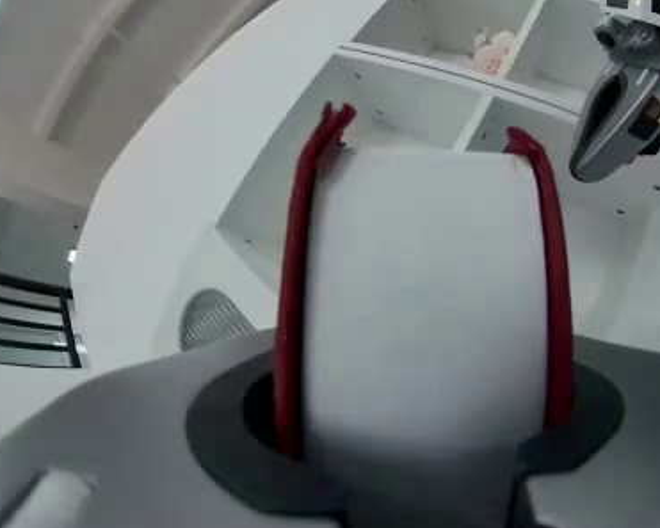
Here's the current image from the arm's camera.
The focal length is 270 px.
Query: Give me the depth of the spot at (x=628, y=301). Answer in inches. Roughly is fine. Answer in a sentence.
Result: In camera coordinates, the spot at (x=628, y=301) has a depth of 12in.
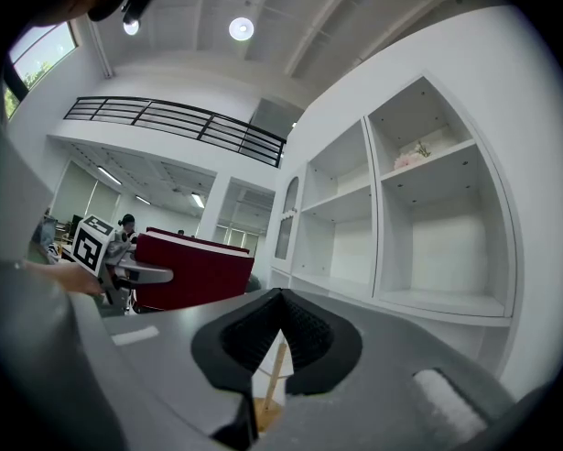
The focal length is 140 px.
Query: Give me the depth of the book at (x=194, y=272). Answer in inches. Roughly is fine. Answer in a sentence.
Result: In camera coordinates, the book at (x=194, y=272) has a depth of 9in.
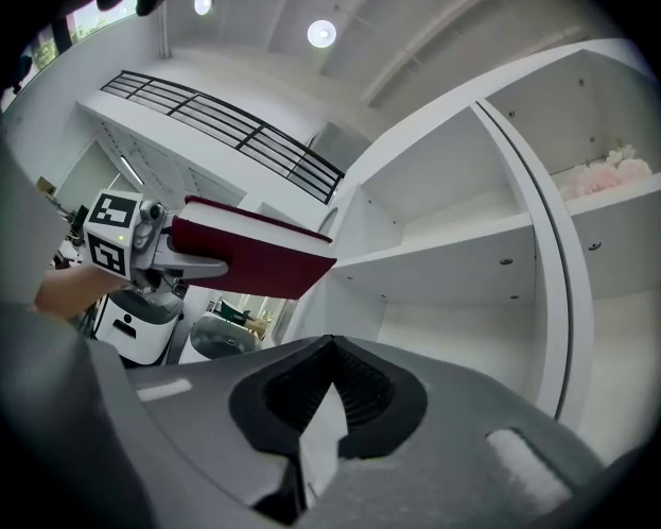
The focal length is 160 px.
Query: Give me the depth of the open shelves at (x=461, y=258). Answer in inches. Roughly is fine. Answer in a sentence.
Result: In camera coordinates, the open shelves at (x=461, y=258) has a depth of 6in.
